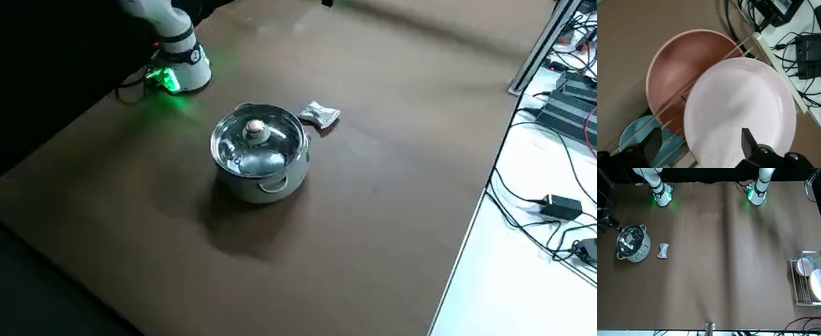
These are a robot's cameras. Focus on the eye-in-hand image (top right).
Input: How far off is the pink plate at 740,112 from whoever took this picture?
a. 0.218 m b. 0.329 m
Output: a
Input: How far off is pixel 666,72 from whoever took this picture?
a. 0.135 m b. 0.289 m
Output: b
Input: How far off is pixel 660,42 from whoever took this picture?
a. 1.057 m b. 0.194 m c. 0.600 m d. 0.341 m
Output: d
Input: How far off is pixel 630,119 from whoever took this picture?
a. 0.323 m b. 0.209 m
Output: a
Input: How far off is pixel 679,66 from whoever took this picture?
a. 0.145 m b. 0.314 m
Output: b
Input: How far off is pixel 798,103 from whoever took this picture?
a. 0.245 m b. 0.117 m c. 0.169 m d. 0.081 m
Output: a
